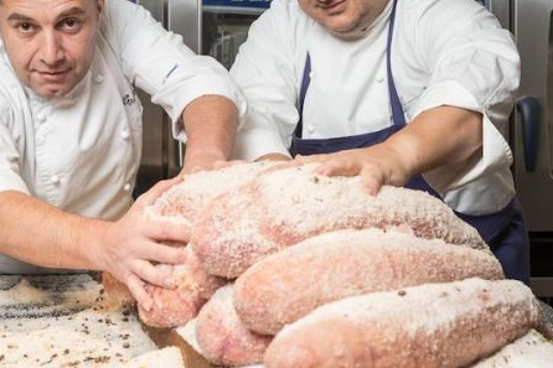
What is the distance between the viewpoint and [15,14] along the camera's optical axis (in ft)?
5.63

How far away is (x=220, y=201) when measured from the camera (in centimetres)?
111

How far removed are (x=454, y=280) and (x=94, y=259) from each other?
584mm

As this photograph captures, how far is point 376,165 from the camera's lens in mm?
1227

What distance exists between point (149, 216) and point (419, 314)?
48cm

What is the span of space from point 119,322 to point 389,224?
1.82 ft

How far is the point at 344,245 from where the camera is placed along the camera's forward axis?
39.1 inches

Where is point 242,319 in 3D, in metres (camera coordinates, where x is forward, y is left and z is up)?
(0.99, 0.04, -0.15)

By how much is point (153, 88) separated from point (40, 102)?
28 centimetres

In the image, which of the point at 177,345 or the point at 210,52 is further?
the point at 210,52

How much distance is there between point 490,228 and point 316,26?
631 mm

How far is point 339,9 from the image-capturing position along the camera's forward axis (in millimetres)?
1982

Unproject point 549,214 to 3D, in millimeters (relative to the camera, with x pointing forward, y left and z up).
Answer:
(3069, -929, -104)

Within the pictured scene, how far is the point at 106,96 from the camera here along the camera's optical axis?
6.74ft

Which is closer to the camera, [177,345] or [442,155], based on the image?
[177,345]

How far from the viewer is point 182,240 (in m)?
1.23

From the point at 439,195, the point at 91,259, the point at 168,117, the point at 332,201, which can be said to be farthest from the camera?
the point at 168,117

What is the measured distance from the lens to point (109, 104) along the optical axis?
2.06 m

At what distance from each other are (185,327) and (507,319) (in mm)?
418

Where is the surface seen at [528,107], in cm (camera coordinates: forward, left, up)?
(301, -85, 26)

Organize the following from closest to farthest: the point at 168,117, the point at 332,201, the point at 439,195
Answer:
the point at 332,201, the point at 439,195, the point at 168,117

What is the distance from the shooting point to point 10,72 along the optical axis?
6.15ft

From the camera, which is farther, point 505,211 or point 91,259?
point 505,211
